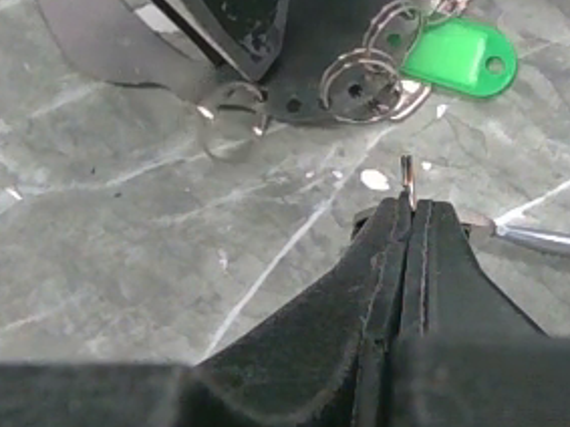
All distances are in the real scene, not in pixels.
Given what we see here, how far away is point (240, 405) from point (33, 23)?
24.4cm

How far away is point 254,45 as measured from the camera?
9.06 inches

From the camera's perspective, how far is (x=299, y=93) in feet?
0.838

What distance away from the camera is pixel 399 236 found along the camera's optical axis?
4.81 inches

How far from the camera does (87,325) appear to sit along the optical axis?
246mm

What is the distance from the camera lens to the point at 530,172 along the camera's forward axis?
0.806ft

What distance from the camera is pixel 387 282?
10.4cm

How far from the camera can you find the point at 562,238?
0.237m

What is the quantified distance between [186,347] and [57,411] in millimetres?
209

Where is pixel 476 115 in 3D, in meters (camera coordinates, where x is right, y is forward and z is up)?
(0.056, 0.251, 0.028)

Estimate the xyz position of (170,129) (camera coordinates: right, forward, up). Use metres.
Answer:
(-0.031, 0.257, 0.024)

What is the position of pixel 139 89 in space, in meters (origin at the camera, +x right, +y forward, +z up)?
(-0.041, 0.261, 0.036)

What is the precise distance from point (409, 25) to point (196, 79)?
0.065 meters

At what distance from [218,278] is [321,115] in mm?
54

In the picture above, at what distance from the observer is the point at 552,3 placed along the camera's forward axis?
0.846 ft

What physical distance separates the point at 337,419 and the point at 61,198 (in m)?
0.214

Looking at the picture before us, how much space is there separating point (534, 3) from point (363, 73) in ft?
0.193

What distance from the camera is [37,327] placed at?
24.7cm
